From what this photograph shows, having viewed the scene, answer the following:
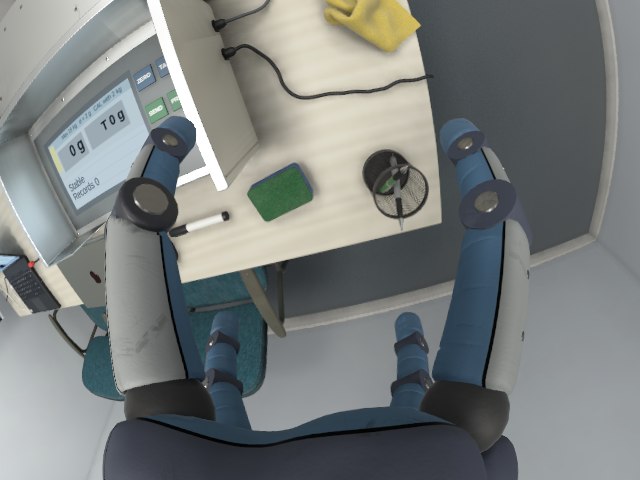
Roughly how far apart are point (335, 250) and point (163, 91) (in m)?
1.182

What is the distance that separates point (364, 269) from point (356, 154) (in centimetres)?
109.9

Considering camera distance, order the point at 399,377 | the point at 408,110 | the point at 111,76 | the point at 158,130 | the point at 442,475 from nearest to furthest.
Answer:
the point at 442,475 < the point at 158,130 < the point at 399,377 < the point at 111,76 < the point at 408,110

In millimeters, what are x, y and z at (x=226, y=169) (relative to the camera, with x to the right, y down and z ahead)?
(-95, -72, 260)

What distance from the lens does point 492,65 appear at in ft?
2.917

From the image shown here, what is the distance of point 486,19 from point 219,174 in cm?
135.6

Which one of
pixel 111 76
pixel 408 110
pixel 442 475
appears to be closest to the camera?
pixel 442 475

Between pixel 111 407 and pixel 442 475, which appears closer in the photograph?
pixel 442 475

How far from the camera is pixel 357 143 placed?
1.380ft

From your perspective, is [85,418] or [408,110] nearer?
[408,110]

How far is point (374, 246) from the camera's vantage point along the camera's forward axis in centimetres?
139.3

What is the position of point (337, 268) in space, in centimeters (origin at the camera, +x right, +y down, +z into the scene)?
(9.4, 15.4, 146.2)

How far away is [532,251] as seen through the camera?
4.761 ft

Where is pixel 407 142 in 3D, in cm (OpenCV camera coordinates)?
(14.6, -16.3, 41.9)

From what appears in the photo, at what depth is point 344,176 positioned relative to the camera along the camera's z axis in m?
0.451

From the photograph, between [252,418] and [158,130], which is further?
[252,418]

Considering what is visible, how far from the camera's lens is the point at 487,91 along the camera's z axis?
95.9 centimetres

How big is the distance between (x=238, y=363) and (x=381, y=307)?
1008mm

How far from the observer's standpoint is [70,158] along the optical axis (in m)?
0.311

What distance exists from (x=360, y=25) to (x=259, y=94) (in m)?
0.184

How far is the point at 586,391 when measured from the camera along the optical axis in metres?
0.668

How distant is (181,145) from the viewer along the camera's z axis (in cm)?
8.6

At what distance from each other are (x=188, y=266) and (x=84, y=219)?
249mm
